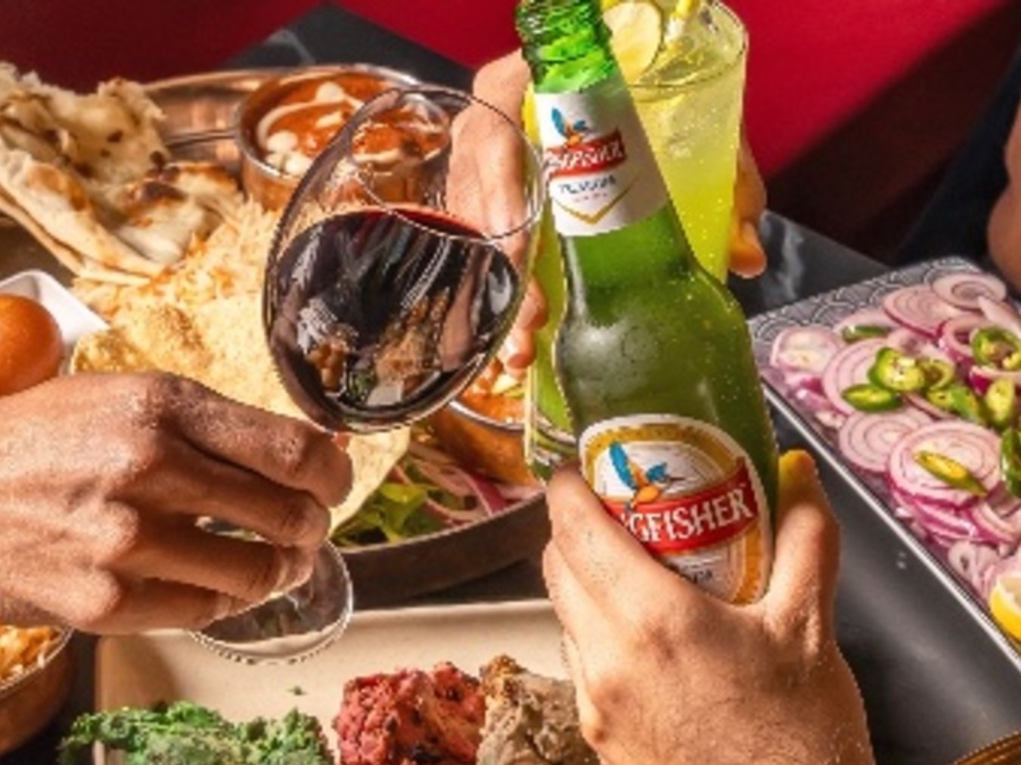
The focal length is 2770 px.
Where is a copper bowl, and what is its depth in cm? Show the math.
Position in the image: (267, 100)
Opposite edges: (240, 173), (365, 63)
Size in the image = √((365 − 240)² + (173 − 63)²) = 167 px
Real size ≈ 8.4 cm
Depth = focal length × real size ÷ size in the image = 2770 × 8.4 ÷ 167 = 139.3 cm
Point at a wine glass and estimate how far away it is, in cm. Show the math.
Position in the image: (388, 301)
Opposite edges: (266, 659), (459, 94)
Size in the image = √((459 − 266)² + (659 − 94)²) = 597 px
Real size ≈ 21.8 cm
Depth = focal length × real size ÷ size in the image = 2770 × 21.8 ÷ 597 = 101.1 cm
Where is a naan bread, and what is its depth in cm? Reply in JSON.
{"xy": [65, 170], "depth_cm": 140.9}
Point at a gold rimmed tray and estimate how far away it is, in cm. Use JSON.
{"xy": [9, 249], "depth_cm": 139.2}
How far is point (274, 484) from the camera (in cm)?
100.9
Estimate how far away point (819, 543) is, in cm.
98.0
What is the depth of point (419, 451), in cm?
126.3
